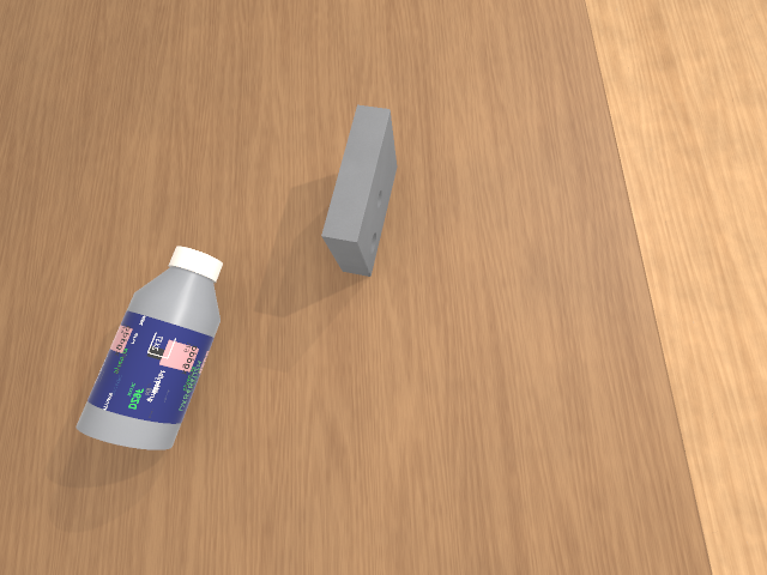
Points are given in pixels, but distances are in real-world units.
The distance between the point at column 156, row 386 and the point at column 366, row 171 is 0.168 m.
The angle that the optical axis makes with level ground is 74°.
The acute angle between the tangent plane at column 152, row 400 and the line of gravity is 45°.
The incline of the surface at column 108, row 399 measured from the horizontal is 4°.
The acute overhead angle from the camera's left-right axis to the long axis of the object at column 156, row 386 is 74°.
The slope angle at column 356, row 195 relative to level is 0°.
